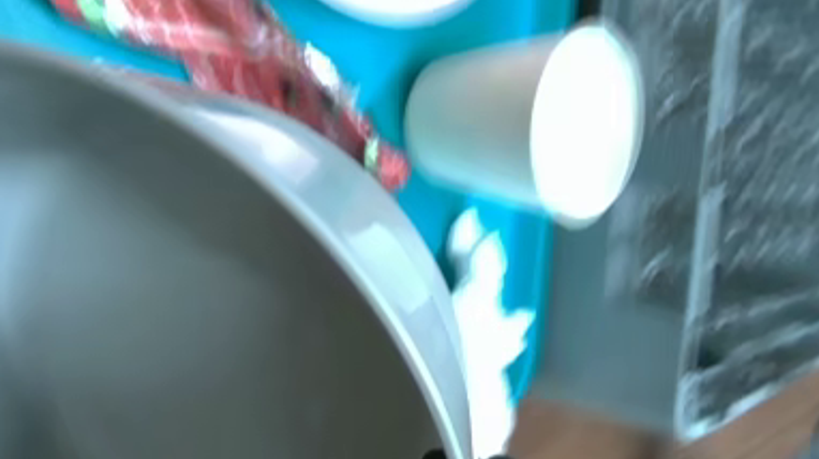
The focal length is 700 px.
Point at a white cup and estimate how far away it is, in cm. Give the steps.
Pixel: (522, 108)
Endpoints: (508, 44), (549, 213)
Apparent size = sqrt((549 - 508)^2 + (213 - 44)^2) = 174 px
Physical size: about 6.9 cm
Depth = focal length * physical size / apparent size = 700 * 6.9 / 174 = 27.8 cm
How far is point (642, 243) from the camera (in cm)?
36.9
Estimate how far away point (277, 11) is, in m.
0.27
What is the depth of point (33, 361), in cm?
14.0
